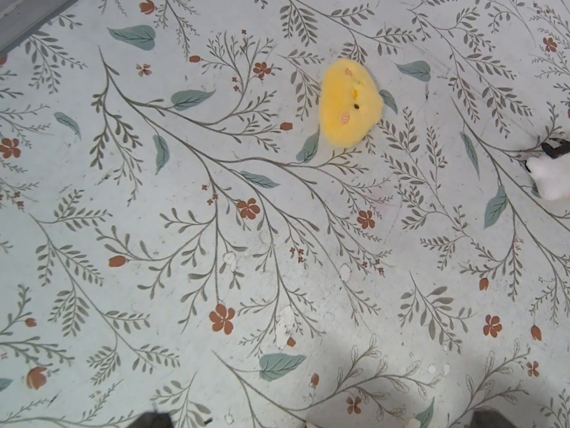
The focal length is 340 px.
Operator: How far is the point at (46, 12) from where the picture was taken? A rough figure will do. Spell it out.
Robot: Two hundred eighty-three millimetres.
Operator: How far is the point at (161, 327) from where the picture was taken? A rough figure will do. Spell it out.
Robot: Two hundred thirty-four millimetres.
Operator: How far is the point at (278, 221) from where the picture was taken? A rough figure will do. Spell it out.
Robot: Two hundred fifty-two millimetres.
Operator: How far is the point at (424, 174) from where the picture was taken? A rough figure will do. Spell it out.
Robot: Two hundred sixty-four millimetres.
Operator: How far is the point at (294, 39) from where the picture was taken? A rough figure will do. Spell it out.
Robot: Two hundred eighty-five millimetres.
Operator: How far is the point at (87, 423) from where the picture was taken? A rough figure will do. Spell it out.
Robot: Two hundred twenty-one millimetres.
